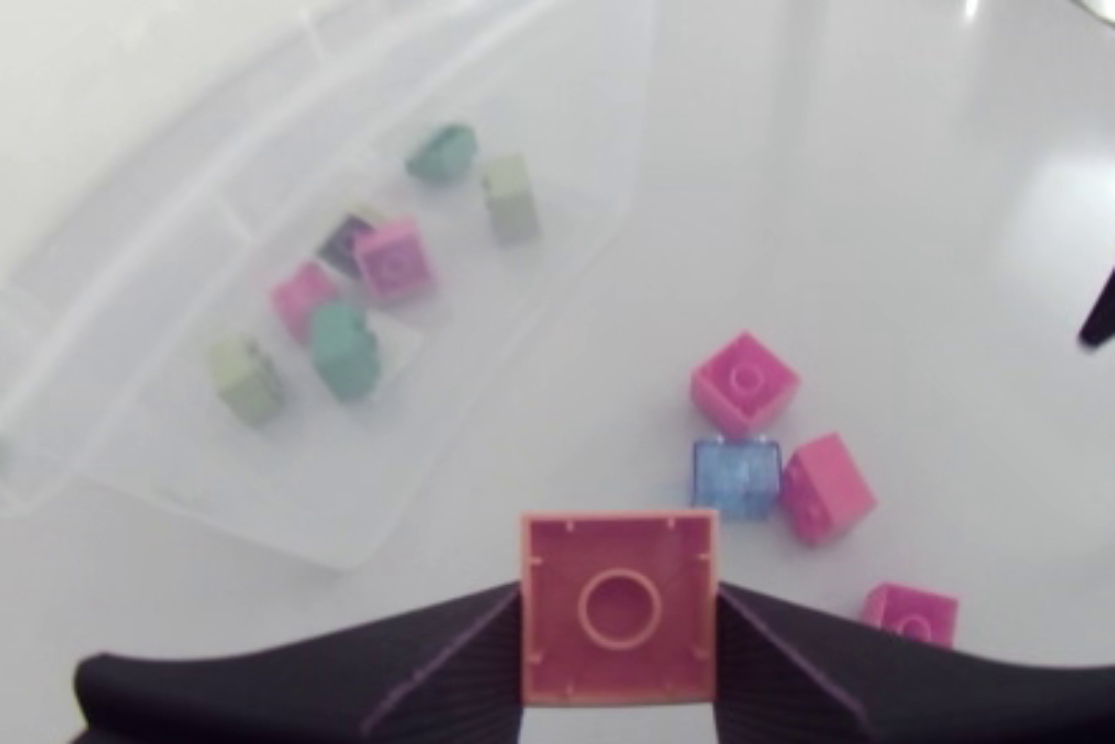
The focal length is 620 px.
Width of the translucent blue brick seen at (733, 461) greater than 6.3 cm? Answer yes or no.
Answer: no
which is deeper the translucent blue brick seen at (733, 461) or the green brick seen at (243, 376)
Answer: translucent blue brick
